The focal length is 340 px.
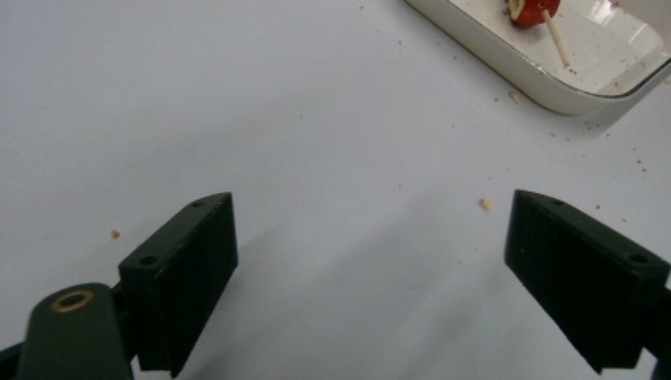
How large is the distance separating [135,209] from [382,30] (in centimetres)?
15.0

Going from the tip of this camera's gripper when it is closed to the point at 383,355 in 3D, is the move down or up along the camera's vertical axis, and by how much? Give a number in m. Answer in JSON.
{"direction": "down", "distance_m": 0.042}

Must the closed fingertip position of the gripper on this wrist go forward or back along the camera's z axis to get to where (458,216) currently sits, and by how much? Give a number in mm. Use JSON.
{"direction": "forward", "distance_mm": 18}

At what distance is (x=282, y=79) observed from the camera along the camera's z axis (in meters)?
0.158

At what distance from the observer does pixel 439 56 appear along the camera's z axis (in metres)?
0.182

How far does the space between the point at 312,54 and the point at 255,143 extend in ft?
0.202

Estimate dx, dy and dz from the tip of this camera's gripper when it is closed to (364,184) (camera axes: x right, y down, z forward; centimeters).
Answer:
(0.2, -1.0, 2.0)

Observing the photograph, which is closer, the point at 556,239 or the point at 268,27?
the point at 556,239

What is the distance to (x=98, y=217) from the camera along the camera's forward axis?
113mm

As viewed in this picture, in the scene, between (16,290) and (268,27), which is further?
(268,27)

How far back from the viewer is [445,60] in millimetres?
181

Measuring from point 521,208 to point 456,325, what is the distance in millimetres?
45

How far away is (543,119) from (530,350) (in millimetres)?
111

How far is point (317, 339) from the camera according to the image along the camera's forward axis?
10.3 centimetres

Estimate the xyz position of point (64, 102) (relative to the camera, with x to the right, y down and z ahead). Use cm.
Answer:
(-10.8, -3.5, 13.6)

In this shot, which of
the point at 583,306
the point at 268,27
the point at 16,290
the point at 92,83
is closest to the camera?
the point at 583,306

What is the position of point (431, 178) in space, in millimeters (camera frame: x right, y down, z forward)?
(39, -5, 140)

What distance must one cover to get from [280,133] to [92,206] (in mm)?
71

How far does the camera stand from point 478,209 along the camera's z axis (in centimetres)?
13.5

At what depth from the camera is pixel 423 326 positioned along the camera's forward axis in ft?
0.357

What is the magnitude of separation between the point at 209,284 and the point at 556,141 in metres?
0.162

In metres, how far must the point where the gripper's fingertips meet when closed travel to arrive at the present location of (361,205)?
0.016

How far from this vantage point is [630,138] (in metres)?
0.169

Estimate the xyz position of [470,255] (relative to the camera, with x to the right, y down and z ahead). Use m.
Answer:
(0.049, 0.024, 0.124)

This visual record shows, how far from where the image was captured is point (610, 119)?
0.573ft

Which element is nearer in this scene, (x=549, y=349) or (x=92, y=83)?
(x=549, y=349)

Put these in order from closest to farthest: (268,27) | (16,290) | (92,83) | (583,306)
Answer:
1. (583,306)
2. (16,290)
3. (92,83)
4. (268,27)
